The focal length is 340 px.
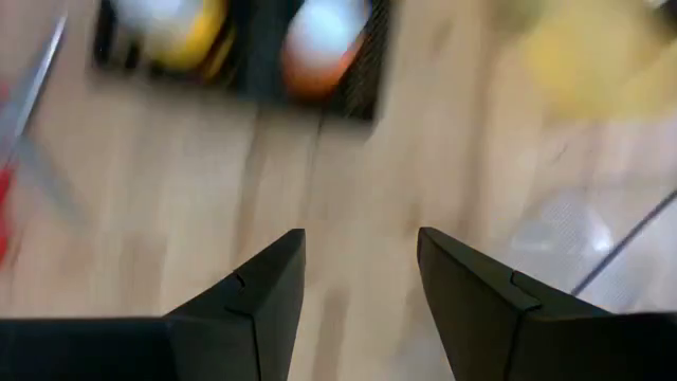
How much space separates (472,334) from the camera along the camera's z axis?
80 millimetres

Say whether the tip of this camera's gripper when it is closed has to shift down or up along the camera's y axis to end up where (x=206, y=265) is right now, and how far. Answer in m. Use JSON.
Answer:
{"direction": "down", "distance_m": 0.034}

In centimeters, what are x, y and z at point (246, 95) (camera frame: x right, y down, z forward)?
(-6.1, -6.4, 23.7)

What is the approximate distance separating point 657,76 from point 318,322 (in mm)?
346

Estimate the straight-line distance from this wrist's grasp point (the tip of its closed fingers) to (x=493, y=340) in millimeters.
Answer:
46

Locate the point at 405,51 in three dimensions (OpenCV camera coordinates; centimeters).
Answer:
(5.2, -10.3, 25.7)

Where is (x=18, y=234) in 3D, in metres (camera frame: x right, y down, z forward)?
(-0.203, 0.029, 0.218)

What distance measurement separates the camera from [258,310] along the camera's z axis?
61 mm

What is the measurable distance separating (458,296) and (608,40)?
31.6cm

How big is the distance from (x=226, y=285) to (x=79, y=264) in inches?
8.43

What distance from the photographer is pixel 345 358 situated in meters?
0.252

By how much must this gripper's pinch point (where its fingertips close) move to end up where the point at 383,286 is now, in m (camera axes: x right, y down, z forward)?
(0.025, 0.054, 0.147)

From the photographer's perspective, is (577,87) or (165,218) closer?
(165,218)

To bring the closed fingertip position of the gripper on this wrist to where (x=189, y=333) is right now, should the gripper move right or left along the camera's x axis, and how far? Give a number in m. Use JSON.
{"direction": "left", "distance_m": 0.027}

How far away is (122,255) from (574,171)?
348 mm

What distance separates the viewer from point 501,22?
26.6cm

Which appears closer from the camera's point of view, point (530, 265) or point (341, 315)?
point (341, 315)

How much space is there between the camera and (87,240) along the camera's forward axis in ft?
0.734

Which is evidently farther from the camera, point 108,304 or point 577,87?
point 577,87

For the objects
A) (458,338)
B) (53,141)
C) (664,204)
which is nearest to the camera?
(458,338)

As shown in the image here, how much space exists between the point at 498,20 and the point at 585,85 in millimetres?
91

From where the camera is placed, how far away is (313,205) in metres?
0.247

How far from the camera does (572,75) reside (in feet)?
0.884

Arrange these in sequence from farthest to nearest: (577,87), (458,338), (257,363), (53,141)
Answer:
(577,87) → (53,141) → (458,338) → (257,363)

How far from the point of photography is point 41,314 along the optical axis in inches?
8.67

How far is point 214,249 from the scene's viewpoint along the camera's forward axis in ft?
0.777

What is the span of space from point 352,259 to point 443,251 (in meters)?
0.164
